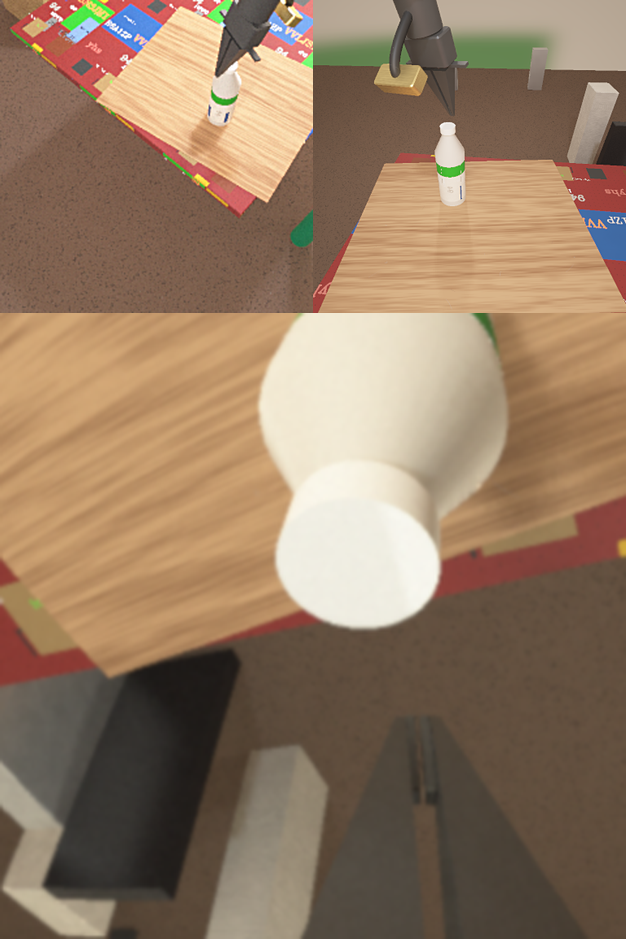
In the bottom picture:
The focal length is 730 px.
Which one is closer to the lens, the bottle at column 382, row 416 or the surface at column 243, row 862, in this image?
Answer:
The bottle at column 382, row 416.
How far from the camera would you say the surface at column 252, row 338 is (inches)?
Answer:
12.0 inches.
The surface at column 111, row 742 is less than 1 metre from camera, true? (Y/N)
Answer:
N.
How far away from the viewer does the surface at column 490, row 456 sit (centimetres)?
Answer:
16.8 centimetres.
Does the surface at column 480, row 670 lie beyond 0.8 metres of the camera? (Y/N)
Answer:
Y.
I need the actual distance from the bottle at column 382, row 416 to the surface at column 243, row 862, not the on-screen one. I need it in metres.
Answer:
1.787 metres.
